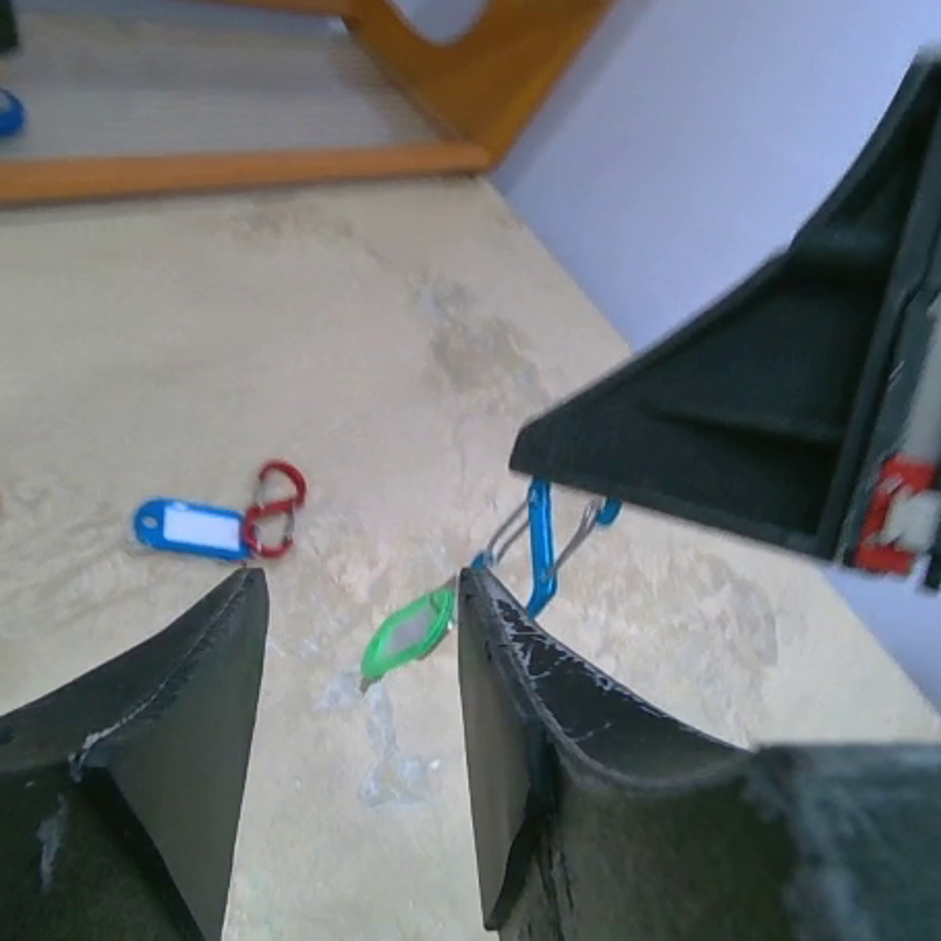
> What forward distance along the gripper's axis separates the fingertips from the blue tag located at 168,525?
Approximately 4.3 inches
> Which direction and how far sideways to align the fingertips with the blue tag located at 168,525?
Left 3.3 inches
